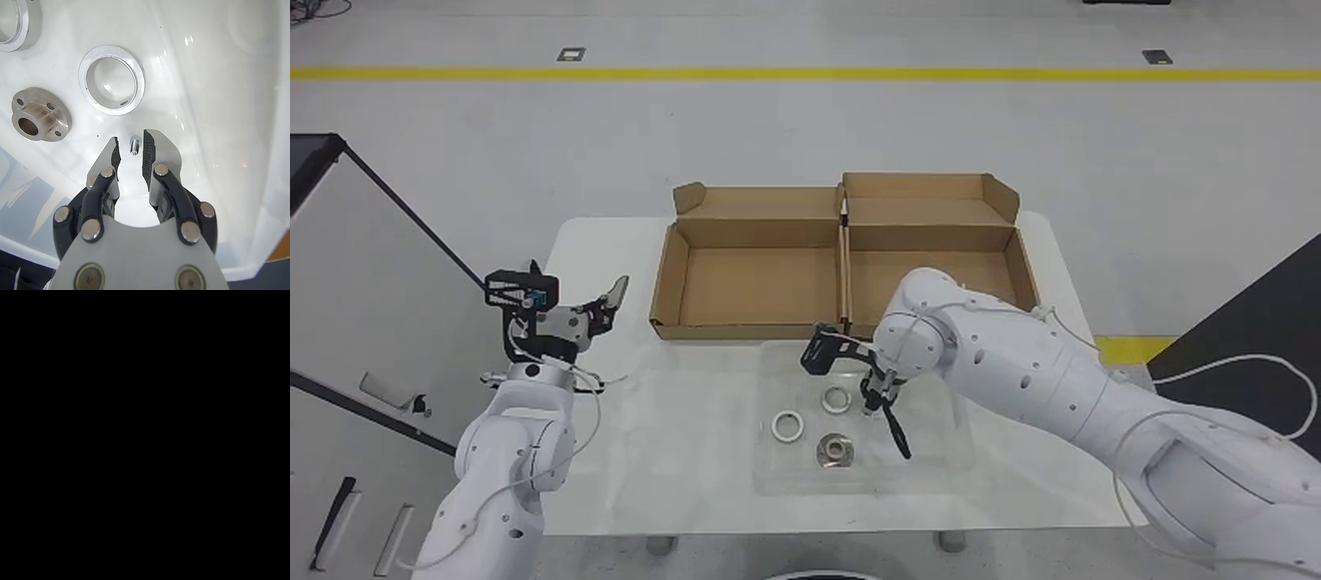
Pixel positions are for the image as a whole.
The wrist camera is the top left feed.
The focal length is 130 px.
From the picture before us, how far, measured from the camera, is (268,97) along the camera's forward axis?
97 millimetres

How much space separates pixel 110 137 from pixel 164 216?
96 mm

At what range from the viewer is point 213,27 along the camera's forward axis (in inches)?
3.20

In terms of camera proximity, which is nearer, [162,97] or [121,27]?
[121,27]

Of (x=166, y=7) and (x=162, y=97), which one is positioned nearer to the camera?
(x=166, y=7)

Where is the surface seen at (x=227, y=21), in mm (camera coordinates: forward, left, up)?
(78, -54, 81)

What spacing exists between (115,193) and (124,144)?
0.070 meters

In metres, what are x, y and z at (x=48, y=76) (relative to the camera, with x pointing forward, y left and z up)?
(0.107, 0.082, 0.058)

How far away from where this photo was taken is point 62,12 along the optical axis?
0.259 ft

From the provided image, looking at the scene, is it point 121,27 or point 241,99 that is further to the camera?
point 241,99

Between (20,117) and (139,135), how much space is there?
10.5 cm

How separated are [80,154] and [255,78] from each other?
0.625 ft

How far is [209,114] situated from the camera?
4.78 inches

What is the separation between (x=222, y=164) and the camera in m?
0.162

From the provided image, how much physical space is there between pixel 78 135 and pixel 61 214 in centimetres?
9.6

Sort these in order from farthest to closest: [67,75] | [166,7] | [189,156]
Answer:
[189,156] > [67,75] > [166,7]

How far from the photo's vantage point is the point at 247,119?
12.1 centimetres

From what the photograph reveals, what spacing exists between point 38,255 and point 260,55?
0.849ft

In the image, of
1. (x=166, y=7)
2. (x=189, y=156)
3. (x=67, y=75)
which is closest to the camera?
(x=166, y=7)

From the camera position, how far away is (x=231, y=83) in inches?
4.07

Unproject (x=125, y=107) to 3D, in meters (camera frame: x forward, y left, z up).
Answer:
(0.108, 0.017, 0.030)

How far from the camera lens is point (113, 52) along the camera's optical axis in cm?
8.5

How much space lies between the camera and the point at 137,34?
8.6 cm
